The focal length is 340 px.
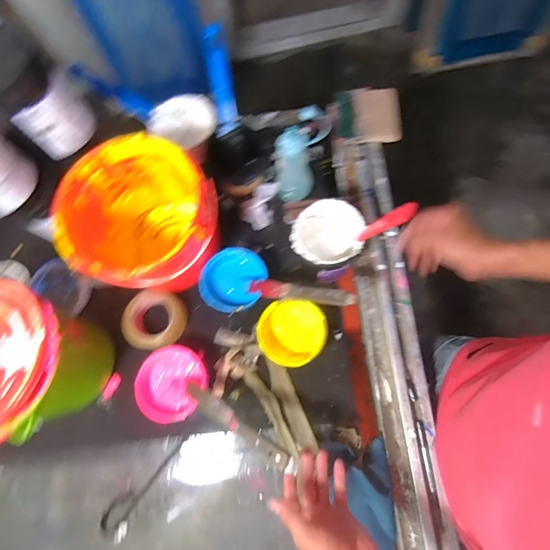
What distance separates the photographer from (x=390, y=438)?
59.4 centimetres

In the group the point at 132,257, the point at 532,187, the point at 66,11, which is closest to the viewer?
the point at 132,257

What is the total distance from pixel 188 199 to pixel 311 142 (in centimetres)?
29.0

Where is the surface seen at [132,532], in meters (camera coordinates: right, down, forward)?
(-0.246, 0.444, 0.588)

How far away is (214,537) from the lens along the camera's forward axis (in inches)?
22.93

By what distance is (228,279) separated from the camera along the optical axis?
651 mm

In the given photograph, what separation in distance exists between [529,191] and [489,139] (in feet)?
1.183

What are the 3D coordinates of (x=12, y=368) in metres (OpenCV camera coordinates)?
(-0.357, 0.127, 0.464)

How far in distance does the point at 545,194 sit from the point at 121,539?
5.814ft

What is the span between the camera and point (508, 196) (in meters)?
1.459

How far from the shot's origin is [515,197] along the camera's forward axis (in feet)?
4.769

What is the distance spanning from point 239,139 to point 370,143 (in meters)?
0.274

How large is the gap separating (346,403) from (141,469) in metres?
0.390

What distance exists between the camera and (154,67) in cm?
147.7

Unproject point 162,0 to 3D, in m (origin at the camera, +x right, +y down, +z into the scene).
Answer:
(-0.419, -1.025, 1.275)

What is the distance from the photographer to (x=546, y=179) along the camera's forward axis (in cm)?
161.1

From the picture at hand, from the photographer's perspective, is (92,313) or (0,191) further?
(92,313)

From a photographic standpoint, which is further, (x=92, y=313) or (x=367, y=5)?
(x=367, y=5)

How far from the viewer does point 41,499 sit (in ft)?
1.992

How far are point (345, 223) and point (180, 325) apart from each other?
0.363 m

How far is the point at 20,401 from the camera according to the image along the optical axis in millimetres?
466

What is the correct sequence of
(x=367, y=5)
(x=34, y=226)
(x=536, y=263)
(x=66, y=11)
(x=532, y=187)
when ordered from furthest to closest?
(x=367, y=5) → (x=532, y=187) → (x=66, y=11) → (x=34, y=226) → (x=536, y=263)
